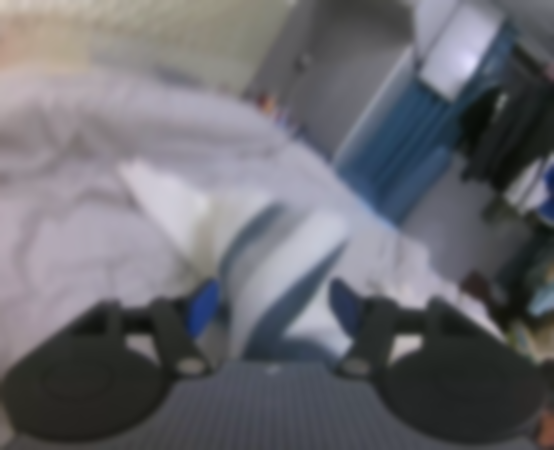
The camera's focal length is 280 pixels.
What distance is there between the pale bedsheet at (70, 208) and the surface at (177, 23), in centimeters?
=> Just about 71 cm.
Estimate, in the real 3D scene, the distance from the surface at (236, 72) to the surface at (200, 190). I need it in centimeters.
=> Just about 82 cm.
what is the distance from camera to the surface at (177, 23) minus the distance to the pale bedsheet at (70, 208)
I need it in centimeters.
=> The surface at (177, 23) is farther by 39 cm.
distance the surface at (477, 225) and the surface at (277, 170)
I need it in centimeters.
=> About 217 cm apart.
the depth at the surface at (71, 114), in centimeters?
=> It's about 29 cm away.
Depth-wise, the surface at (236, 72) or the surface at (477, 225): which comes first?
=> The nearer one is the surface at (236, 72).
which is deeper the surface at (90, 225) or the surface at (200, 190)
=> The surface at (200, 190).
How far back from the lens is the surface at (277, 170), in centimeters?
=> About 68 cm from the camera.
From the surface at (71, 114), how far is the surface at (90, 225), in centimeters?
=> Straight line: 19 cm.
